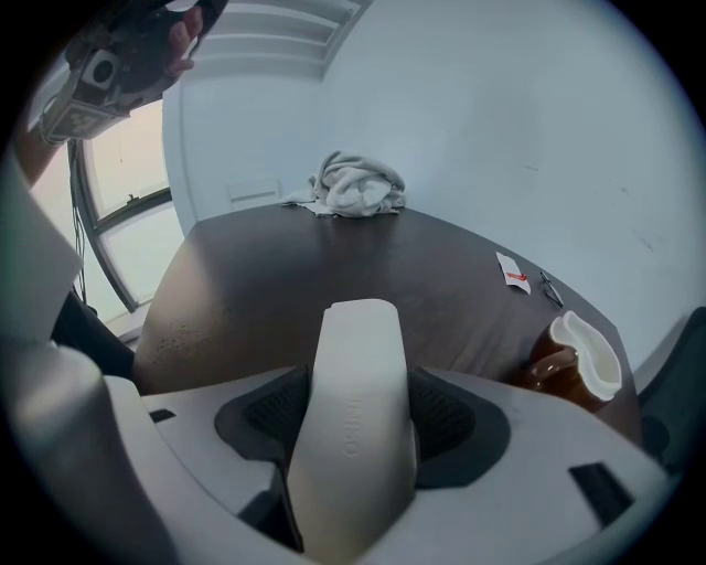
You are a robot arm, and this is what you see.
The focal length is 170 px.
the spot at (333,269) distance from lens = 27.0 cm
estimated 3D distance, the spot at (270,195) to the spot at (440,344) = 132.6 cm
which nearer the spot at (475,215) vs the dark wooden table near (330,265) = The dark wooden table near (330,265)
